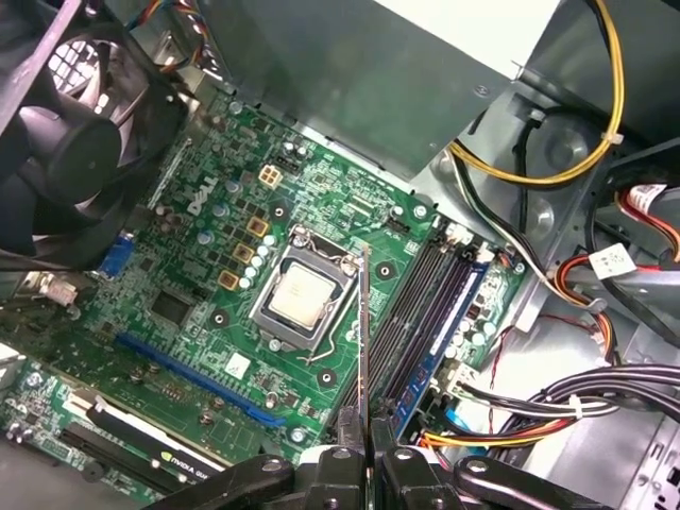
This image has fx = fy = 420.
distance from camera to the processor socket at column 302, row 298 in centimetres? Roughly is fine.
That's 26 centimeters.
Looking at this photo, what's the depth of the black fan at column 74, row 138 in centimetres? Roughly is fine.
Somewhere near 15 centimeters.
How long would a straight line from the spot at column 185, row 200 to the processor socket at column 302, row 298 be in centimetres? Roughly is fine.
Around 9 centimeters.
